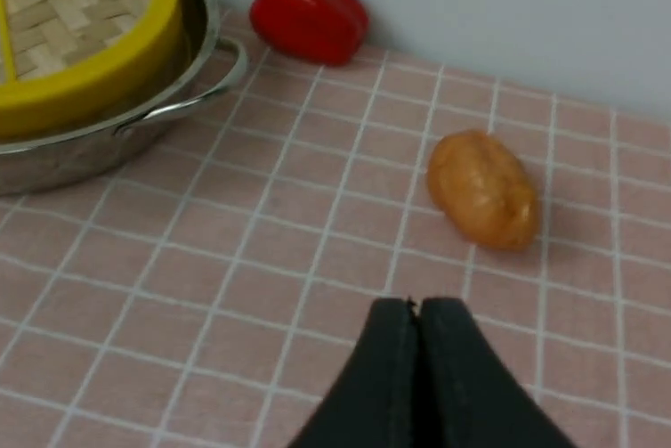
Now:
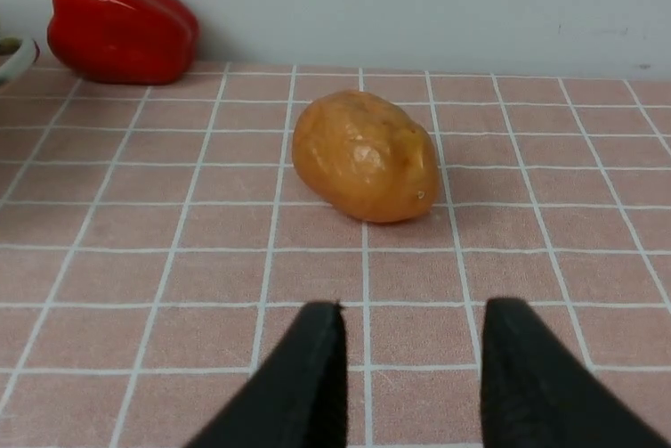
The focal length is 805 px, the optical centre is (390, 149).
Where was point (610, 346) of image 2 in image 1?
[643, 396]
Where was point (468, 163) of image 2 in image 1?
[569, 199]
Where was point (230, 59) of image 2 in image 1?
[390, 46]
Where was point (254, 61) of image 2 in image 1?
[409, 53]
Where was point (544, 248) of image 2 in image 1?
[613, 297]
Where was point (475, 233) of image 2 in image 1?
[560, 270]
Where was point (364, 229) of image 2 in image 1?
[472, 246]
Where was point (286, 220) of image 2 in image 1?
[413, 224]
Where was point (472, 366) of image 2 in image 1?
[532, 386]
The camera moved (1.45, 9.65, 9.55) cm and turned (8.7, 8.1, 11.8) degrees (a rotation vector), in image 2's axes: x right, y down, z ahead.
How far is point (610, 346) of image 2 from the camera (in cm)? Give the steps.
Match in image 1: (643, 396)
Lens distortion: small
With the camera's turn undone = (643, 396) rotated by (-8.7, -8.1, -11.8) degrees = (591, 476)
Parallax in y = 476 - 346 = 130 px
Pixels from centre = 476 - 149 = 327 px
Depth = (focal length * move down - pixels from centre * move ahead) / parallax = (805 * 9.65 - 327 * 9.55) / 130 = (7768.25 - 3122.85) / 130 = 4645.4 / 130 = 35.7 cm
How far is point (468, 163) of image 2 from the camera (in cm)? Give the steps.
Match in image 1: (569, 199)
Lens distortion: small
With the camera's turn undone = (569, 199) rotated by (-8.7, -8.1, -11.8) degrees = (474, 294)
Parallax in y = 294 - 163 = 131 px
Pixels from centre = 294 - 149 = 145 px
Depth = (focal length * move down - pixels from centre * move ahead) / parallax = (805 * 9.65 - 145 * 9.55) / 131 = (7768.25 - 1384.75) / 131 = 6383.5 / 131 = 48.7 cm
